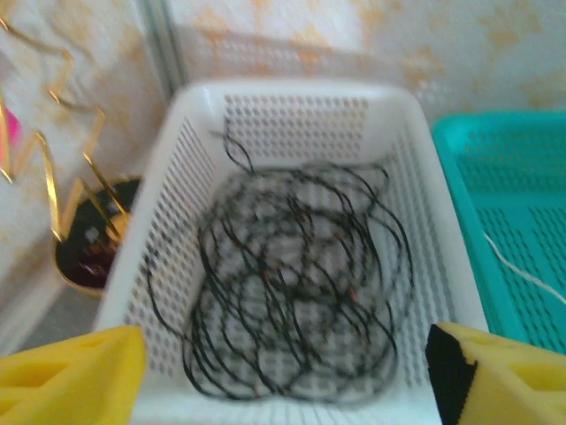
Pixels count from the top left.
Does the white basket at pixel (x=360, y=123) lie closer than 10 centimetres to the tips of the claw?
Nope.
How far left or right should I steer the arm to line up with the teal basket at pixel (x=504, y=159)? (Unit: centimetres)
Right: 24.8 centimetres.
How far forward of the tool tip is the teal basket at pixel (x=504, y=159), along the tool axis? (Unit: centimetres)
About 30.9 centimetres.
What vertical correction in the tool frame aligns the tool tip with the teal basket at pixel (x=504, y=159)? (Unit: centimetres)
Down: 4.3 centimetres.
